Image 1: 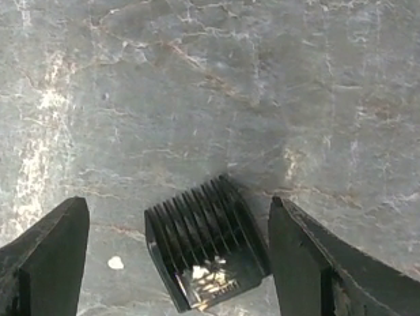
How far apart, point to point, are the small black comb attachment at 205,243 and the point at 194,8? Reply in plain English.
The vector from the small black comb attachment at 205,243 to the point at 194,8 has a length of 0.104 meters.

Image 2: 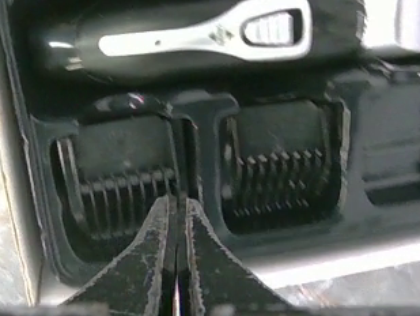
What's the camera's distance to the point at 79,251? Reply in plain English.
The estimated depth of the point at 79,251 from the camera is 0.205 meters.

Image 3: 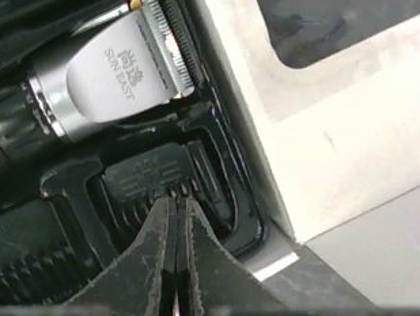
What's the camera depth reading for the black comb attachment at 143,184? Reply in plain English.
In this image, the depth of the black comb attachment at 143,184 is roughly 0.214 meters.

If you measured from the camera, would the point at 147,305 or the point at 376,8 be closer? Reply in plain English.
Of the point at 147,305 and the point at 376,8, the lower depth value goes to the point at 147,305.

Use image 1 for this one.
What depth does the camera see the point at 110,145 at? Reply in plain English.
The range from the camera to the point at 110,145 is 0.243 meters.

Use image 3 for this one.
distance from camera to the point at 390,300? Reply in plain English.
The distance between the lens and the point at 390,300 is 0.197 meters.

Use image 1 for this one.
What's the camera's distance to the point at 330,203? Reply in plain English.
The depth of the point at 330,203 is 0.243 meters.

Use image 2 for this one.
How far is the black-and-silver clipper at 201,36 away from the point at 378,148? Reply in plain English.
The black-and-silver clipper at 201,36 and the point at 378,148 sit about 0.090 meters from each other.

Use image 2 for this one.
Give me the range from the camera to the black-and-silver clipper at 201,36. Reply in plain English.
From the lens, the black-and-silver clipper at 201,36 is about 0.188 meters away.

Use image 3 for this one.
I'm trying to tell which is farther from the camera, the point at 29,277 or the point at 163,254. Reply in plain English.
Looking at the point at 29,277 and the point at 163,254, the one further back is the point at 29,277.

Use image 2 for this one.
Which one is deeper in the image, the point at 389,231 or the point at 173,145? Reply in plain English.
Measured from the camera, the farther of the point at 173,145 and the point at 389,231 is the point at 389,231.

